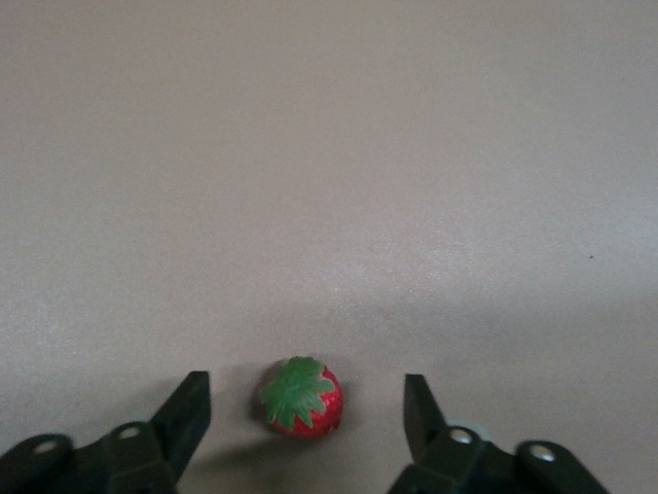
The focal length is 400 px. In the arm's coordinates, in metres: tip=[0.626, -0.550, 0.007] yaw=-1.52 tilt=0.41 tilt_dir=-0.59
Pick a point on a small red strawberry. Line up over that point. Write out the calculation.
Small red strawberry: pixel (302, 400)
Where the gripper would land: (307, 402)
Error right in the image ≈ -0.004 m
Error up in the image ≈ 0.002 m
Image right, in the arm's axes = (cos(yaw), sin(yaw)) = (cos(-1.52), sin(-1.52)) = (0.051, -0.999)
Image up, in the arm's axes = (-sin(yaw), cos(yaw)) = (0.999, 0.051)
Move = error right × image right + error up × image up = -0.004 × (0.051, -0.999) + 0.002 × (0.999, 0.051) = (0.002, 0.004) m
New position = tip + move = (0.626, -0.550) + (0.002, 0.004) = (0.628, -0.546) m
Distance to move = √(0.002² + 0.004²) = 0.004 m
Already lined up (within 0.02 m)? 0.004 < 0.02, so yes
